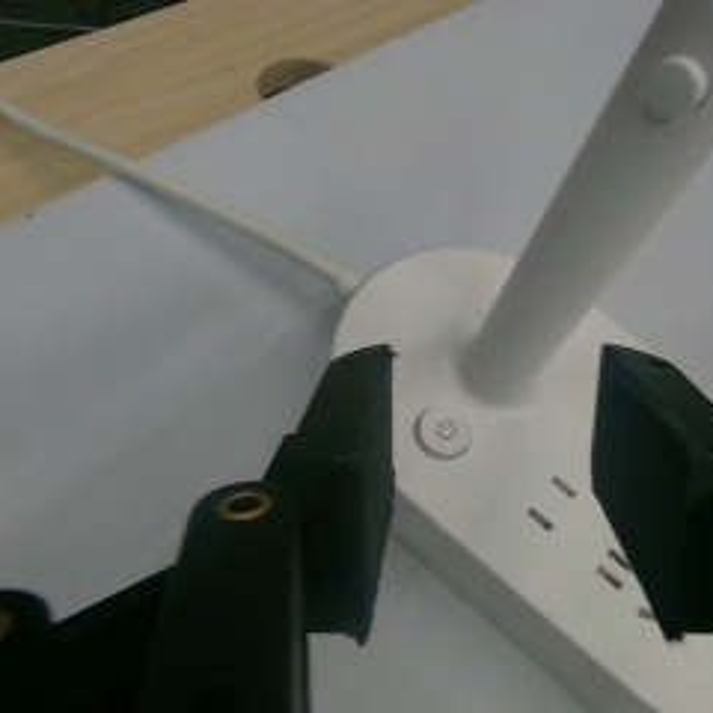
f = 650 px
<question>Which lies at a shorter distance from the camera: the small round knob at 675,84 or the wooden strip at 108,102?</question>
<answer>small round knob</answer>
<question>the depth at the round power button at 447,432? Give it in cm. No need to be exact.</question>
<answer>18</answer>
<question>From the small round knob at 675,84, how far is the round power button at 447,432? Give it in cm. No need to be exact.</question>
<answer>11</answer>
